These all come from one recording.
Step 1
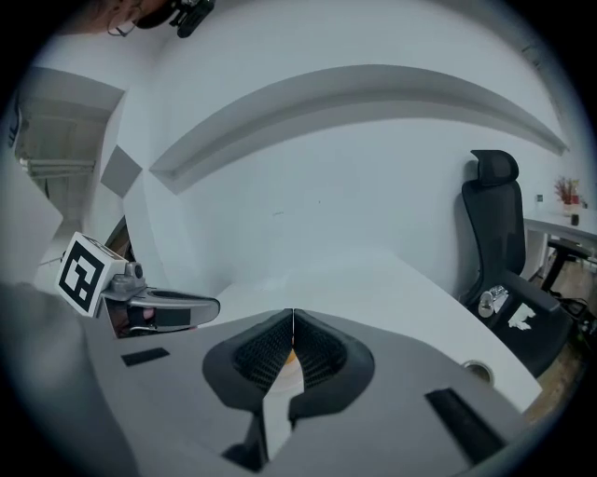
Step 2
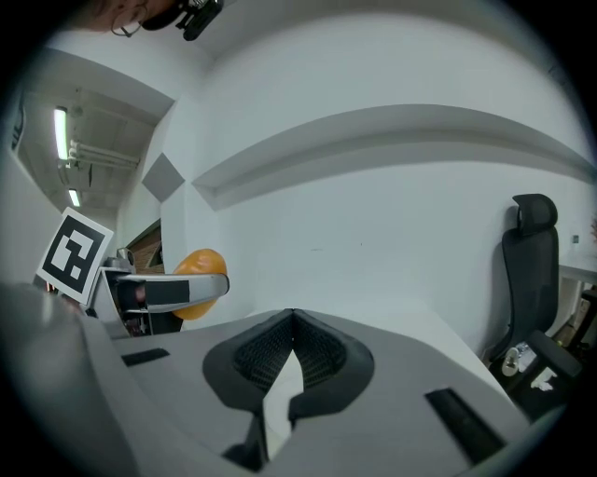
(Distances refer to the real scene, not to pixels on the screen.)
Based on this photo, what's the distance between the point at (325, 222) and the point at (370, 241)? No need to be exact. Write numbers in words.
Eighteen centimetres.
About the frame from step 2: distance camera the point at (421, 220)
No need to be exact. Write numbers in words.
Forty centimetres.
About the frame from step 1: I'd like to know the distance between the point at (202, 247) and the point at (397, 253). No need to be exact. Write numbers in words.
Ninety-three centimetres.
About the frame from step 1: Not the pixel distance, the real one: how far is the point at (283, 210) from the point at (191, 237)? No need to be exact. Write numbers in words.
Fifty-five centimetres.
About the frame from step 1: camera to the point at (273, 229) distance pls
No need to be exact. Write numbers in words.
Fifty-seven centimetres.
